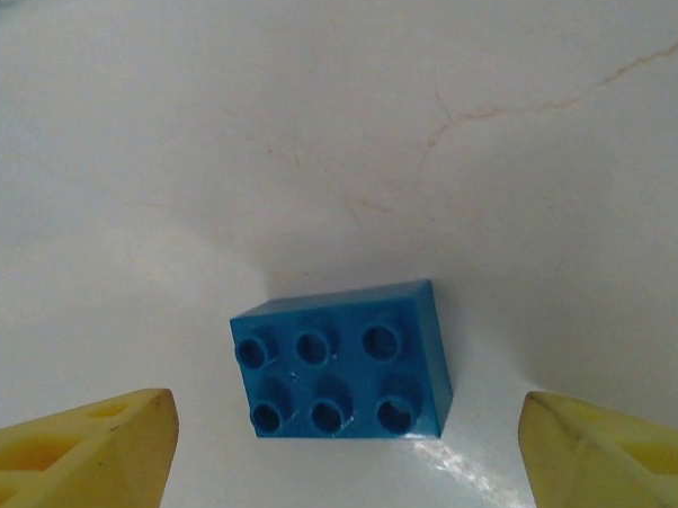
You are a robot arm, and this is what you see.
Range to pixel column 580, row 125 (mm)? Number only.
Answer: 92
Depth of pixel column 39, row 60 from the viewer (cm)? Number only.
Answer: 14.7
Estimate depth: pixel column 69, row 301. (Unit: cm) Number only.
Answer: 15.9
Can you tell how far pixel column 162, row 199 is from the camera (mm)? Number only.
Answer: 136
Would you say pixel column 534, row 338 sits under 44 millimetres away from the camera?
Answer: No.
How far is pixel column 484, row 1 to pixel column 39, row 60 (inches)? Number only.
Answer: 5.6
